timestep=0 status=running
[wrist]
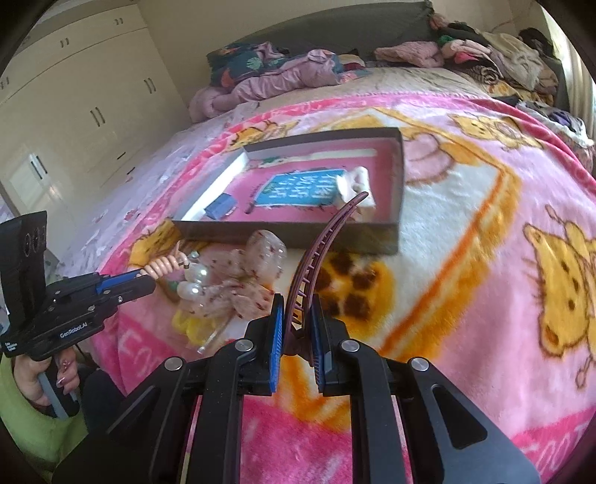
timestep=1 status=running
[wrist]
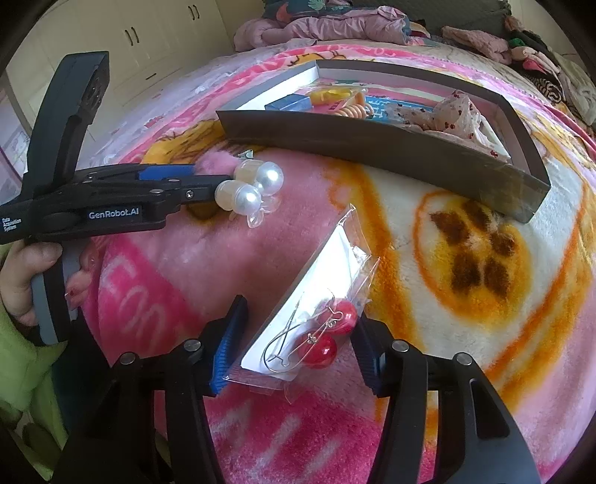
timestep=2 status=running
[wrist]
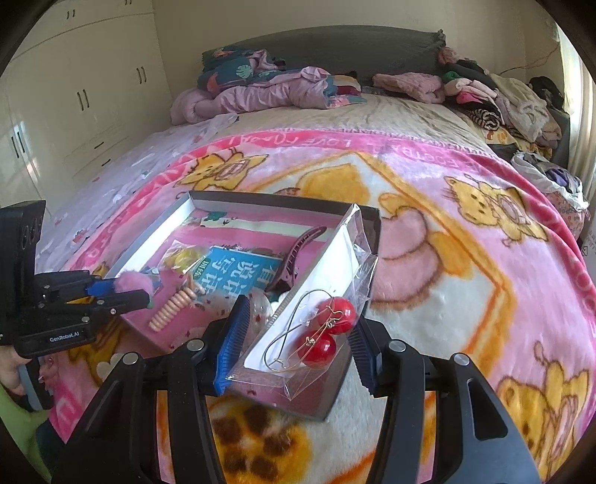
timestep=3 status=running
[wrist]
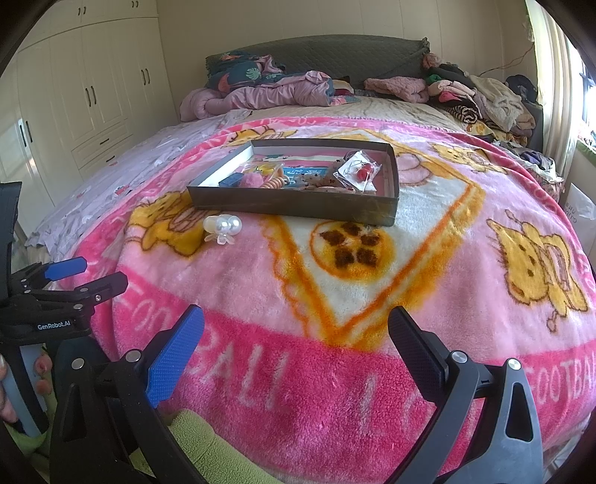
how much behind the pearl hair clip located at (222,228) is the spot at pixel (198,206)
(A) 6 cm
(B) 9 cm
(B)
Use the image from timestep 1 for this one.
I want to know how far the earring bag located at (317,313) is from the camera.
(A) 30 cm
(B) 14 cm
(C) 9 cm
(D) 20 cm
(C)
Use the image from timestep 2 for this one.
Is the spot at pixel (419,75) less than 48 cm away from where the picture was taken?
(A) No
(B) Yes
(A)
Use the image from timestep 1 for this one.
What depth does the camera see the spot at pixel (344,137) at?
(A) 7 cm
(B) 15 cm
(B)
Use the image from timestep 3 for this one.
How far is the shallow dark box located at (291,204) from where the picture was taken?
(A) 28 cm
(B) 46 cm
(A)
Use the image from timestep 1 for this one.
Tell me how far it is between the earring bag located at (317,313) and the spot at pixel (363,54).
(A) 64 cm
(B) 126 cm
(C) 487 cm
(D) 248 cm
(A)
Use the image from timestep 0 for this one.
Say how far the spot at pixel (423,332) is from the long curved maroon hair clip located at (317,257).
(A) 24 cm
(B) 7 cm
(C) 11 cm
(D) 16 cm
(C)
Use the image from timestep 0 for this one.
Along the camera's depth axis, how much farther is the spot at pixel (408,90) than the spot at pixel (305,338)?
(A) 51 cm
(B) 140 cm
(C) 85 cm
(A)
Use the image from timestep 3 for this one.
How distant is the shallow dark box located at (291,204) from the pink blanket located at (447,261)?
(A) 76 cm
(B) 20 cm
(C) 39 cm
(B)
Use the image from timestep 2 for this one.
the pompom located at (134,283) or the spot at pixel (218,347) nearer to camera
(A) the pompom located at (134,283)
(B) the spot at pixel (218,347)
(B)
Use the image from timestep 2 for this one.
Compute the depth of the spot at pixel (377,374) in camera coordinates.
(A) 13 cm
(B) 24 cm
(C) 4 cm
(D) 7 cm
(D)
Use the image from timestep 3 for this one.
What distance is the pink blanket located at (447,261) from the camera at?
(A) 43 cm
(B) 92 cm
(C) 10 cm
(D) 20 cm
(D)
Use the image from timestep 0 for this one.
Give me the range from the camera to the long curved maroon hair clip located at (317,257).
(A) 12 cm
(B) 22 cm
(A)
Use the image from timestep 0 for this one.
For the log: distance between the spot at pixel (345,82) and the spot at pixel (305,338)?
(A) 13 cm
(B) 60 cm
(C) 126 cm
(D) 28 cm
(C)
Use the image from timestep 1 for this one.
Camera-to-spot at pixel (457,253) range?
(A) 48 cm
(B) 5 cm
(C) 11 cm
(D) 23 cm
(C)
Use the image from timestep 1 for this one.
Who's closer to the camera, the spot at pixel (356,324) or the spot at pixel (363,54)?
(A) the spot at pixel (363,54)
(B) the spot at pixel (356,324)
(B)
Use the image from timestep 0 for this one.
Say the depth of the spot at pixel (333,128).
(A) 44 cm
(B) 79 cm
(A)
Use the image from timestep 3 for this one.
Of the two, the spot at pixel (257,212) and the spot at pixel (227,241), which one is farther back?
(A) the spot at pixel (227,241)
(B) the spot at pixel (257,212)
(B)
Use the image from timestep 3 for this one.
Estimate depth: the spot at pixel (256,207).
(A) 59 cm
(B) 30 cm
(B)
